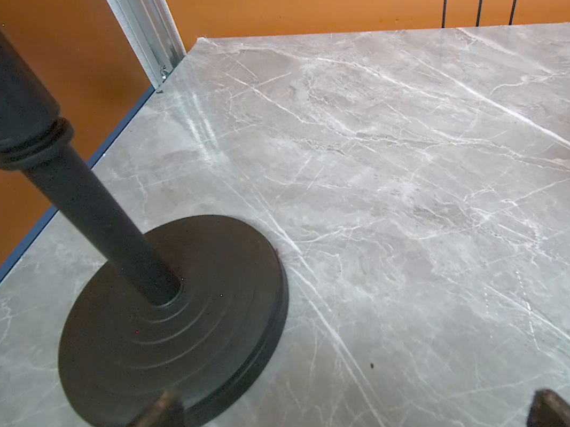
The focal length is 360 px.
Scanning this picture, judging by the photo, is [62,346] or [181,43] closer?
[62,346]

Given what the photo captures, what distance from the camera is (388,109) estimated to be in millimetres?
291

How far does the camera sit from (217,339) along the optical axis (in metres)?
0.180

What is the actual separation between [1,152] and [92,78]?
0.963 ft

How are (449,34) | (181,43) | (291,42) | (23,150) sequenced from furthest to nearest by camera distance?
(181,43)
(291,42)
(449,34)
(23,150)

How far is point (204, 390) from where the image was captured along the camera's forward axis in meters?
0.169

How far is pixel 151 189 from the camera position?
0.293 m

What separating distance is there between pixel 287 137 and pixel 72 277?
0.166 metres

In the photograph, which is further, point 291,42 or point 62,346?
point 291,42

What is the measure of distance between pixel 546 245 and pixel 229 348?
0.579 ft

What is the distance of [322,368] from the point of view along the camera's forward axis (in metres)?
0.174

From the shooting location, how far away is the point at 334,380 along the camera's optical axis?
6.65 inches

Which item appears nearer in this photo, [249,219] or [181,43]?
[249,219]

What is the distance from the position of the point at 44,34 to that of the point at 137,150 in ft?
0.383

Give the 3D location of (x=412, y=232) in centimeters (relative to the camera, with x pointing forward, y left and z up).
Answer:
(20.8, -7.8, -1.1)

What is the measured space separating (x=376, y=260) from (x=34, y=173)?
0.153 meters

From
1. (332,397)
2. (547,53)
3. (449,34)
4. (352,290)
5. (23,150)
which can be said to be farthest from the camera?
(449,34)

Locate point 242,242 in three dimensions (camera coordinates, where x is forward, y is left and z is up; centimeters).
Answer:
(21.5, 2.2, -1.5)

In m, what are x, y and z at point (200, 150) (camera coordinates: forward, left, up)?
(0.312, 0.065, 0.048)

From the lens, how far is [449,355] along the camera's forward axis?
0.523ft

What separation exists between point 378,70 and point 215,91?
0.160 m

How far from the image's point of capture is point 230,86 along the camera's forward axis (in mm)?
370

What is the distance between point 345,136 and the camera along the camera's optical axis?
281 millimetres
